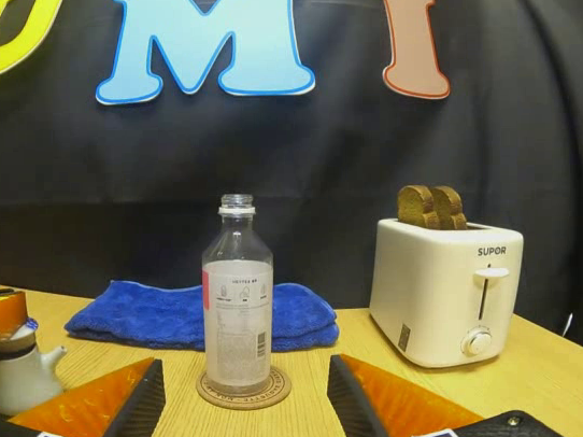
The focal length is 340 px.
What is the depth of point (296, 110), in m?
0.496
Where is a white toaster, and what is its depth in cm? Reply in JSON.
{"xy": [444, 279], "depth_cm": 27.4}
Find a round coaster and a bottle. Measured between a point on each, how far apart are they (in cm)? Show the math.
Round coaster: at (268, 397), depth ~ 27.2 cm
Bottle: at (239, 263), depth ~ 25.8 cm
Offset in the image plane ~ 14.9 cm
Depth offset = 27.2 - 25.8 = 1.4 cm
Distance = sqrt(offset in the image plane**2 + depth offset**2) = sqrt(14.9**2 + 1.4**2) = 15.0 cm
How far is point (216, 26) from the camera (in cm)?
48.5
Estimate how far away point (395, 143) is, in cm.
50.2
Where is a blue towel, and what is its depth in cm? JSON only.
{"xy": [143, 316], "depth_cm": 41.3}
